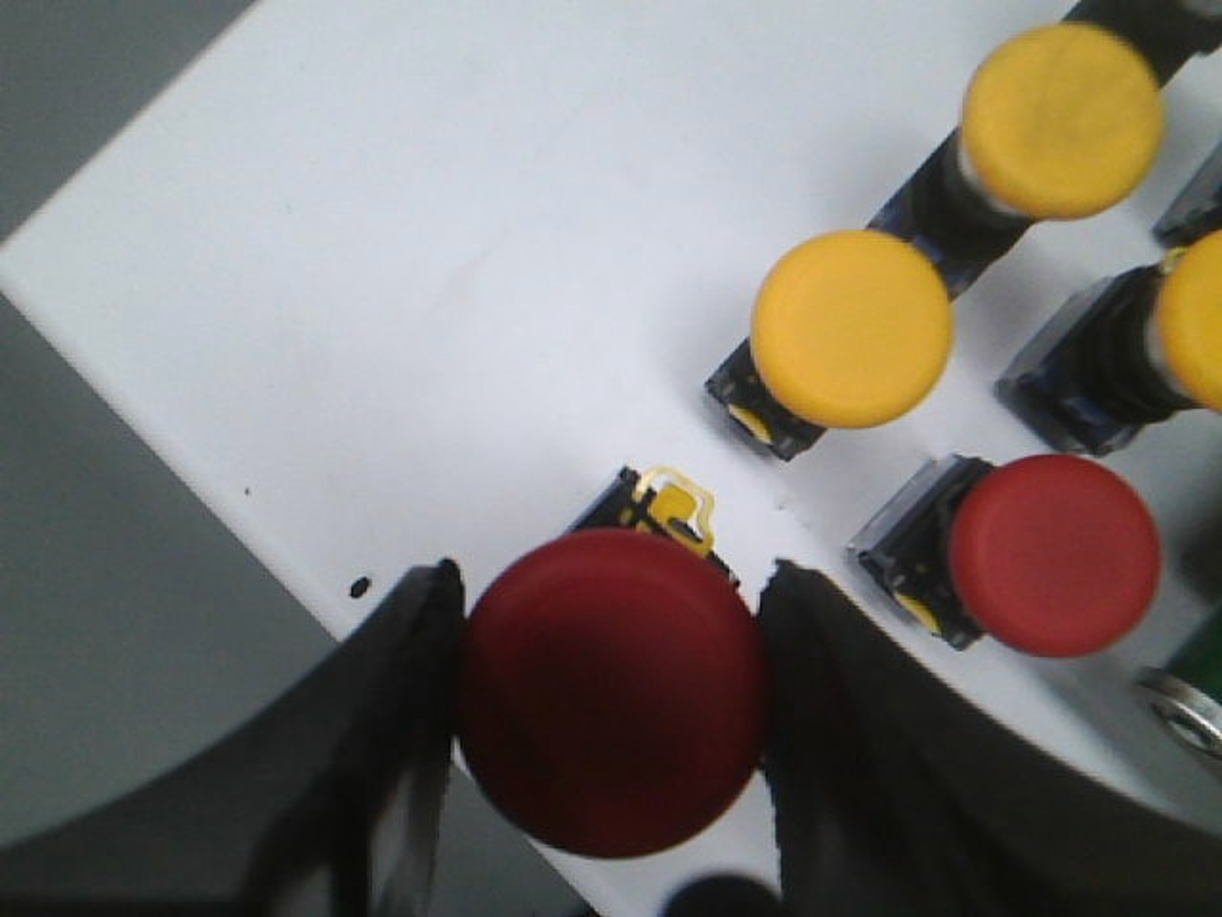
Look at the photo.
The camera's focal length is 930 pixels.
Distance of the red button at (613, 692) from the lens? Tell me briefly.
I'd say 11.3 cm.

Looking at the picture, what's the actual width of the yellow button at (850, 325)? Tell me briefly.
Around 3.8 cm, I'd say.

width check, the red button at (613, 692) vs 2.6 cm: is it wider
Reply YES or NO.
YES

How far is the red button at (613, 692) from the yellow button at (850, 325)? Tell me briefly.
About 9.6 cm, straight-line.

